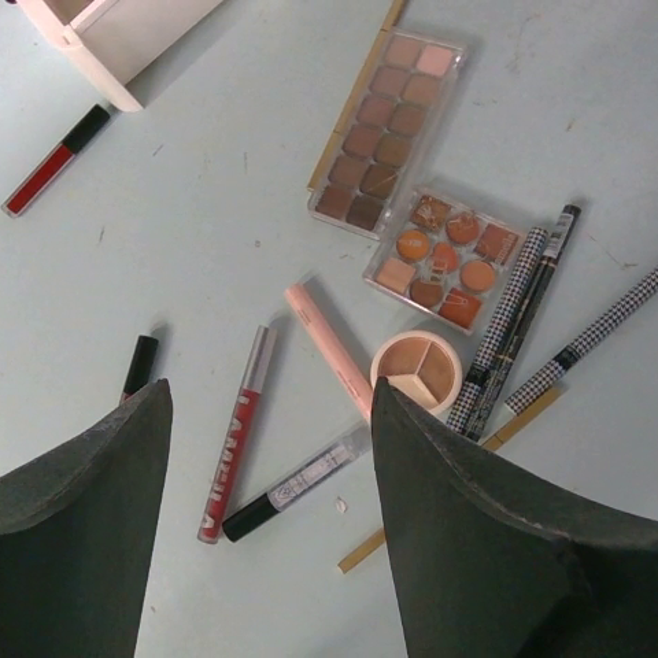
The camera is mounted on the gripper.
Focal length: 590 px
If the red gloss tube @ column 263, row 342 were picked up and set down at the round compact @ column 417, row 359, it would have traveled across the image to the right.
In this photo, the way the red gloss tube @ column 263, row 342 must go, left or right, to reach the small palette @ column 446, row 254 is right.
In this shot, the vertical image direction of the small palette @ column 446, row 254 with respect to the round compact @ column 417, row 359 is up.
